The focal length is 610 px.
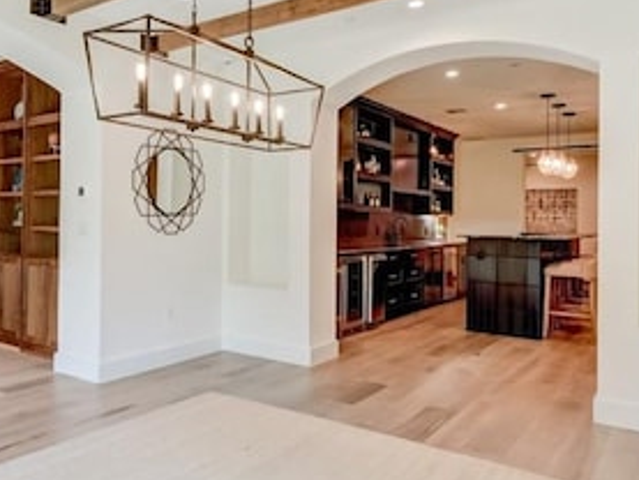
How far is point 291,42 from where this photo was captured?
5.50 metres

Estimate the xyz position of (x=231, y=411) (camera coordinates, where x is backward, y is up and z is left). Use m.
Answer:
(-4.14, -1.16, 0.63)

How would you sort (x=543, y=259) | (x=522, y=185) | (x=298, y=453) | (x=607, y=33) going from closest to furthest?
(x=298, y=453) → (x=607, y=33) → (x=543, y=259) → (x=522, y=185)

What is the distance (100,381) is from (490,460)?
111 inches

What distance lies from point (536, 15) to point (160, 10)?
2.75 metres

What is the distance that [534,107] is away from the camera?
9.32m

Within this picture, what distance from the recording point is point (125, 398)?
14.2ft

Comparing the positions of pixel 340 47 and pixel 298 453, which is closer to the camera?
pixel 298 453

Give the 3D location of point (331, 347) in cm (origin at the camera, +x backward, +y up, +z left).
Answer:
(-595, -100, -3)

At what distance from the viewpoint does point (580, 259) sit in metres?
9.49

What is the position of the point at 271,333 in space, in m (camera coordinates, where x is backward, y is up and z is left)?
(-5.88, -0.88, 0.52)

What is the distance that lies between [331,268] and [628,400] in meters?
2.51

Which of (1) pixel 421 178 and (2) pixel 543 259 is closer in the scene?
(2) pixel 543 259

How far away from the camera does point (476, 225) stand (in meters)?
12.3

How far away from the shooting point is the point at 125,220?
4968mm

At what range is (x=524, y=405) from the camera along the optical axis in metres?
4.85

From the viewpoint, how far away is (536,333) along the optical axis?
7420 millimetres

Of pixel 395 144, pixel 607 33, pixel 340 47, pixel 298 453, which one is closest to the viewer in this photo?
pixel 298 453

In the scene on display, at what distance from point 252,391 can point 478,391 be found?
5.71ft

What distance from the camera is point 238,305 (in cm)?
606

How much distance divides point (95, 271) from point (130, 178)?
2.81 ft

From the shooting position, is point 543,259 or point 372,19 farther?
point 543,259

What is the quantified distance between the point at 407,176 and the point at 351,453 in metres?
6.64
